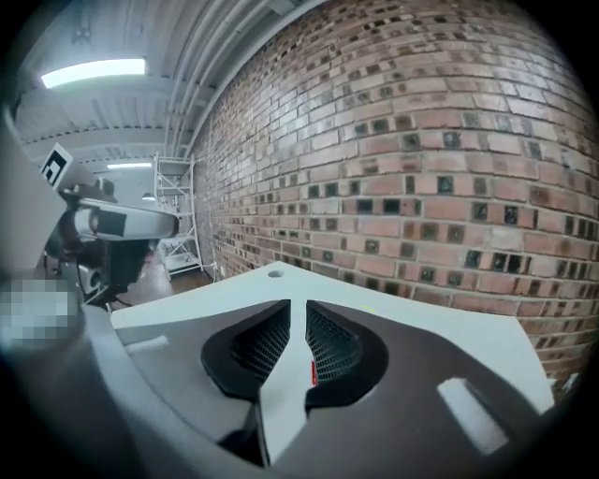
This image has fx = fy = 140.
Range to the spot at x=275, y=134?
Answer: ~0.60 m.
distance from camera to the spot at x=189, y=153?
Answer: ~2.38 m.
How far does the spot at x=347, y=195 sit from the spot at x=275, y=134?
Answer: ~0.49 m.
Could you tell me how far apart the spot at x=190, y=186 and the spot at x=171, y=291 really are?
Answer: ~1.68 m.
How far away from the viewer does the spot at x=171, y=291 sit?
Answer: ~1.48 m.
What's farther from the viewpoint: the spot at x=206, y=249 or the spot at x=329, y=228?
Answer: The spot at x=206, y=249.
